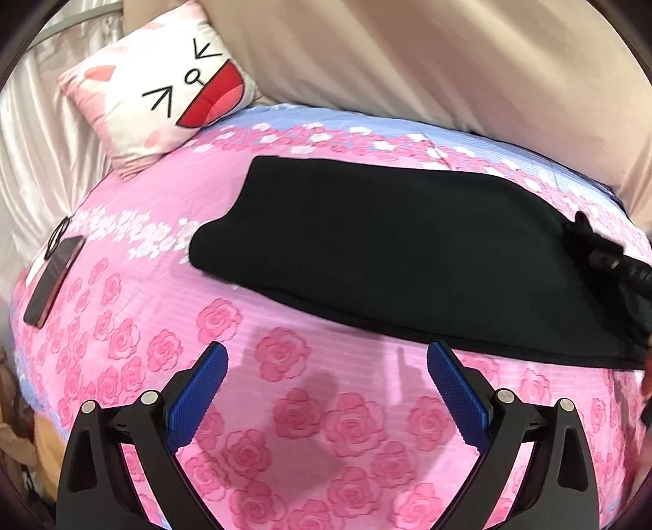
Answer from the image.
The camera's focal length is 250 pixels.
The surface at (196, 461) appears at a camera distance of 4 in.
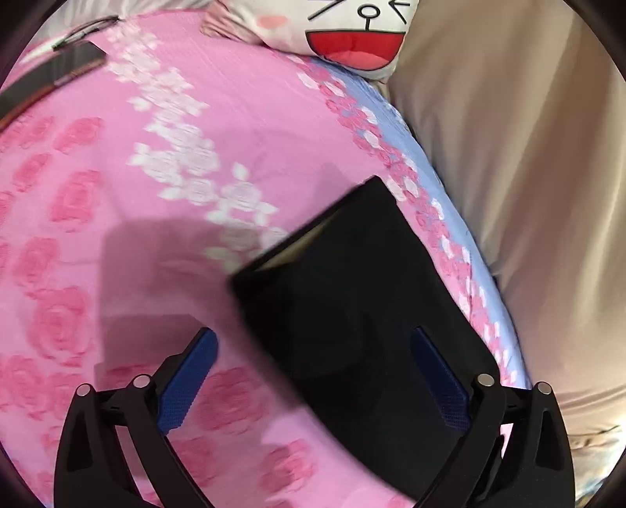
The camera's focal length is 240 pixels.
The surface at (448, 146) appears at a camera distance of 14 in.
